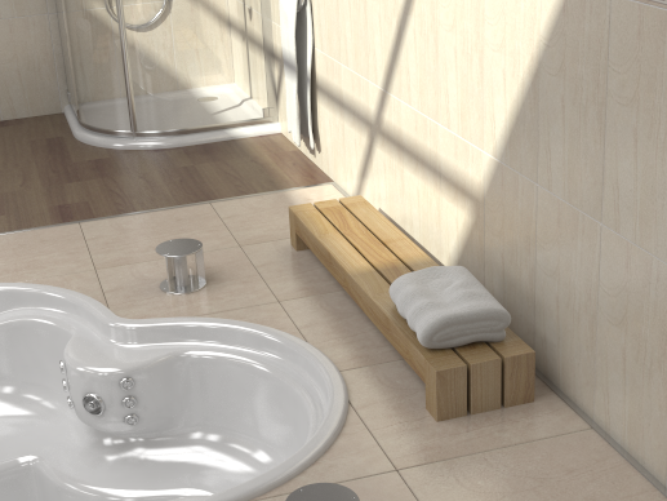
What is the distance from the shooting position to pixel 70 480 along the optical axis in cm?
333

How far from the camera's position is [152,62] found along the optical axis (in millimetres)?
4973

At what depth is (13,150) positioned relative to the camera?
17.0ft

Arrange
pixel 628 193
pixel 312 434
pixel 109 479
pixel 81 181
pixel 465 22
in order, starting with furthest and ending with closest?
1. pixel 81 181
2. pixel 109 479
3. pixel 465 22
4. pixel 312 434
5. pixel 628 193

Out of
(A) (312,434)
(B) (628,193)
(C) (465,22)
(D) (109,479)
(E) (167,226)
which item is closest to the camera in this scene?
(B) (628,193)

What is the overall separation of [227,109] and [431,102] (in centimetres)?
189

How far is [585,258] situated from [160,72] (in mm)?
2794

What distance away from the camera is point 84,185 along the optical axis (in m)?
4.65

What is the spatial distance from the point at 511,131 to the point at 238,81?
94.0 inches

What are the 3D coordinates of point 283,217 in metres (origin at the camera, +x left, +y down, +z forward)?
(0.18, -0.12, 4.17)

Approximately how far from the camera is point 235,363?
3.27 metres

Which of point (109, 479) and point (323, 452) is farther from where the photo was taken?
point (109, 479)

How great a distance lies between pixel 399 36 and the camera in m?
3.58

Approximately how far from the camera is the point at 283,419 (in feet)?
10.5

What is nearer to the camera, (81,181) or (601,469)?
(601,469)

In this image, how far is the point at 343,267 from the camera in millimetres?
3347

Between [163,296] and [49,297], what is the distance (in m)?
0.37

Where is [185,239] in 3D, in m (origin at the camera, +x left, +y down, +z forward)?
(0.48, -0.04, 3.65)

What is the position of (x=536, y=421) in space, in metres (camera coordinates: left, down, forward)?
(-0.48, 0.41, 2.77)

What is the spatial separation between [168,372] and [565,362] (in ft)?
3.77

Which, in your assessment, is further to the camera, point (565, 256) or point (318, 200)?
point (318, 200)

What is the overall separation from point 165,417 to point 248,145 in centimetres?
196

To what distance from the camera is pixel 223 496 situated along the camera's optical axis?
2.49 metres
